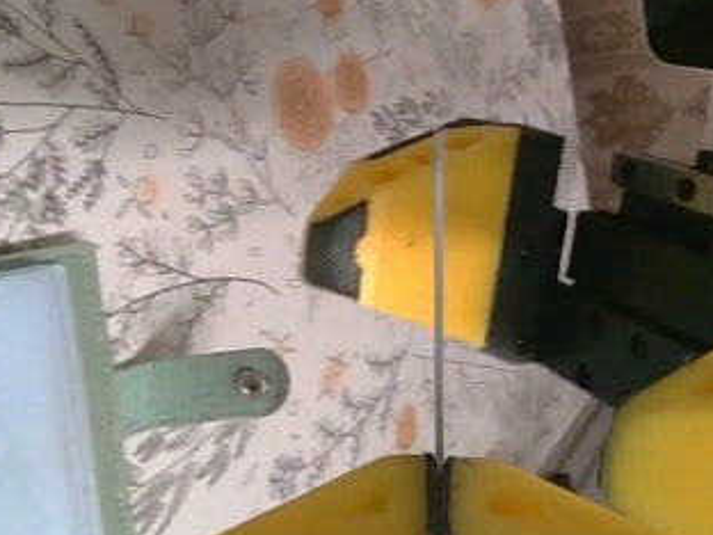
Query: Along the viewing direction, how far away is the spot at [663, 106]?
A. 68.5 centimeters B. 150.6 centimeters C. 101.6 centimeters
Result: A. 68.5 centimeters
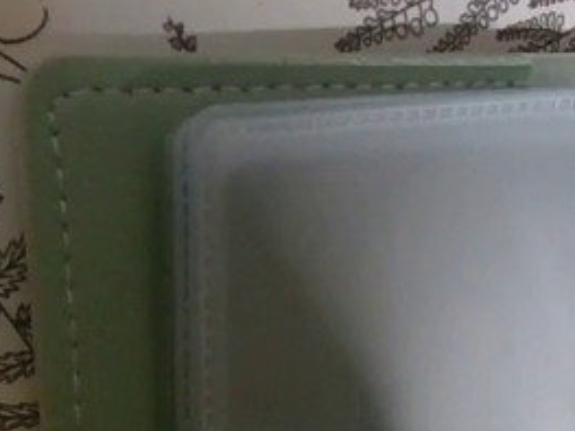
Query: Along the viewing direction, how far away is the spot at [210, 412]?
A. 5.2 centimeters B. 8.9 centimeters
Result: B. 8.9 centimeters
